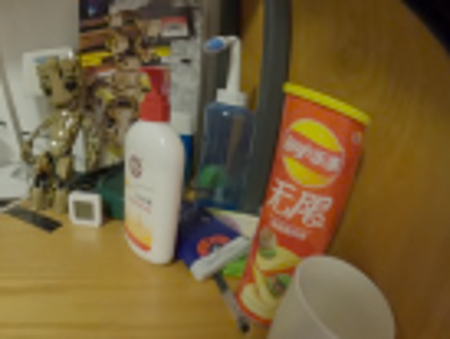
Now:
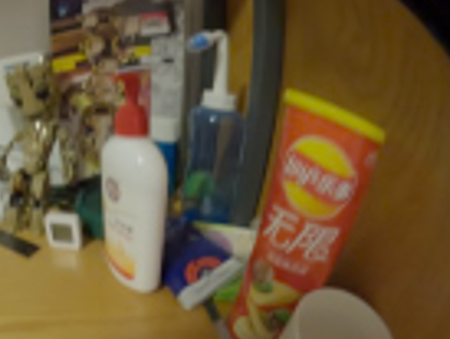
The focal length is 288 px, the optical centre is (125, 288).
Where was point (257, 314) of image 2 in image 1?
[262, 279]
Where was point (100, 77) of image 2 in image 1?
[123, 73]
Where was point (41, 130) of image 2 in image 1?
[67, 118]
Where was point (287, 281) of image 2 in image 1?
[288, 246]
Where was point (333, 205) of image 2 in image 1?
[325, 176]
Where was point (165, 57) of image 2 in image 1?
[184, 58]
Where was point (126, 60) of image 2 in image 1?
[148, 59]
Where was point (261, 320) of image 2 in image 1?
[265, 286]
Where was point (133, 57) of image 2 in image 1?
[154, 56]
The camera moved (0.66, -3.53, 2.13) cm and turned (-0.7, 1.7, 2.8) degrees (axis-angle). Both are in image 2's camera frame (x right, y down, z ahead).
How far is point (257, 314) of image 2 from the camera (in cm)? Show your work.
Same point in image 1: (262, 279)
Lens distortion: too large to triangulate
Depth by eye ≈ 20.8 cm
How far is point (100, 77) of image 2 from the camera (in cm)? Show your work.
Same point in image 1: (123, 73)
Lens distortion: too large to triangulate
Depth by eye ≈ 32.7 cm
